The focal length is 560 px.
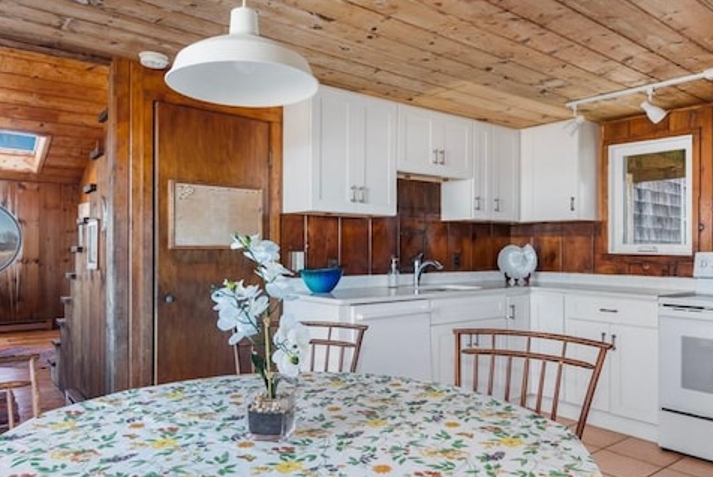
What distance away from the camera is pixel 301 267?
345cm

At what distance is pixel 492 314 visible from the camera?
3.70 metres

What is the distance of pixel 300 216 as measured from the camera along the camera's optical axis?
3485mm

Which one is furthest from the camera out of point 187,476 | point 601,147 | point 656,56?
point 601,147

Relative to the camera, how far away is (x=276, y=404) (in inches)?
49.0

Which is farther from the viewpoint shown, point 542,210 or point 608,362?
point 542,210

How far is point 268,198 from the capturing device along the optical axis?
3.31 metres

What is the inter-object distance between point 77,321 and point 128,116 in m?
1.74

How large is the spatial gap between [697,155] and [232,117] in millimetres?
2957

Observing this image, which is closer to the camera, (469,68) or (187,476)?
(187,476)

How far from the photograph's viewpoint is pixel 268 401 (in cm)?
125

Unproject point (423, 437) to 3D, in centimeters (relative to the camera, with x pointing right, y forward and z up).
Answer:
(15, 125, -45)

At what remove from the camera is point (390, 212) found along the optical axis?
11.6 ft

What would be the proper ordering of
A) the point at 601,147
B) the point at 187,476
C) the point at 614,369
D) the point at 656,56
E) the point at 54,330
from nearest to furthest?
the point at 187,476 < the point at 656,56 < the point at 614,369 < the point at 601,147 < the point at 54,330

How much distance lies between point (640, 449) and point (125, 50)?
3.52m

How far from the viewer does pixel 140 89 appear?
2.85 m

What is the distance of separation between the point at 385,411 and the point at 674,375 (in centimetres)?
243

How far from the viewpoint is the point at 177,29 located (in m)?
2.41

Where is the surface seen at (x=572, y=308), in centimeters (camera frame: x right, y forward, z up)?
(143, 370, -46)

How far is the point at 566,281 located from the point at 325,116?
234cm

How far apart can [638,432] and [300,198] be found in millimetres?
2484

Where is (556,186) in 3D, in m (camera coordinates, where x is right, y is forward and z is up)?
(1.48, 4.14, 0.38)

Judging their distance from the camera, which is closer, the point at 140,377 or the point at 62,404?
the point at 140,377
